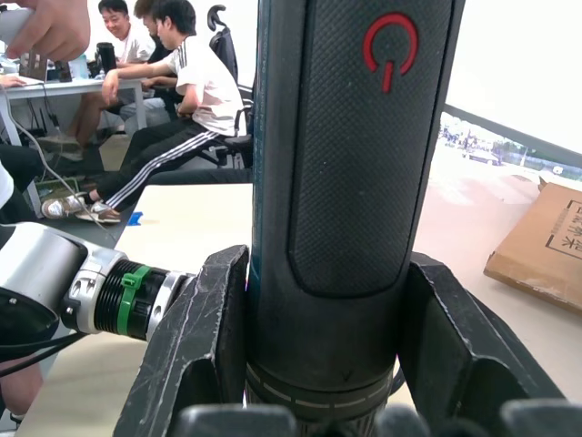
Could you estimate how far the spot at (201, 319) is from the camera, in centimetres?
6.3
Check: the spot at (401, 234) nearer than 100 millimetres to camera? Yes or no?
Yes.
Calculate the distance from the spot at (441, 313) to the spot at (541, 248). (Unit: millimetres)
497
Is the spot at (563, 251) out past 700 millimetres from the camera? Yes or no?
No.
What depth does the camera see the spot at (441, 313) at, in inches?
2.5
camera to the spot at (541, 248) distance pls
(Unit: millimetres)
464
